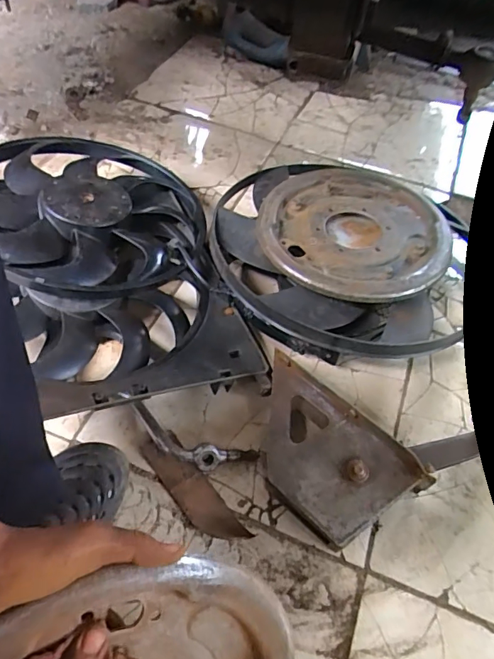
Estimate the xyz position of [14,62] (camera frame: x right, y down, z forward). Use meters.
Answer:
(-0.541, -0.620, 1.098)

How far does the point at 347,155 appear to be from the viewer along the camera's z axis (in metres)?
0.98

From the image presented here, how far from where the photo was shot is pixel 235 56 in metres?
1.12

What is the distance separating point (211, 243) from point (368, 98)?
634 mm

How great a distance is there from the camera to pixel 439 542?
567 mm

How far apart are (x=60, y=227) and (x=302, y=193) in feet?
1.22

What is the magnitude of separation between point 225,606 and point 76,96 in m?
1.06

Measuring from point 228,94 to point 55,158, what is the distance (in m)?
0.42

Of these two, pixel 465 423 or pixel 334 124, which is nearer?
pixel 465 423

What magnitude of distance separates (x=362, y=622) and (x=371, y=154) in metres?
0.84

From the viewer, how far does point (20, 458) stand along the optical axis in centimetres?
44.2

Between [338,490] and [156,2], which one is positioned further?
[156,2]

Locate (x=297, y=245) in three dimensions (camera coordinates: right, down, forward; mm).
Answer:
(75, -125, 701)

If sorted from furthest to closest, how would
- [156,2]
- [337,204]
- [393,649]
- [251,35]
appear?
[156,2], [251,35], [337,204], [393,649]

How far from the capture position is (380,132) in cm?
101.6

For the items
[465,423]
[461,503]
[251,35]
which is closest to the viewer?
[461,503]

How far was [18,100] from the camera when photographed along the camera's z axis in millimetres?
1037

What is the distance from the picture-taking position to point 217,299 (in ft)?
2.33

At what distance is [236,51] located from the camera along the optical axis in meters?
1.12

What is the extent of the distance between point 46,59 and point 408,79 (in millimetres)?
852

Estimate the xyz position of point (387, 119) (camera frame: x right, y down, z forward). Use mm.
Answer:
(308, -461, 1036)

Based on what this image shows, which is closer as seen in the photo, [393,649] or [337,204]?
[393,649]

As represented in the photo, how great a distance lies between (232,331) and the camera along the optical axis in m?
0.69
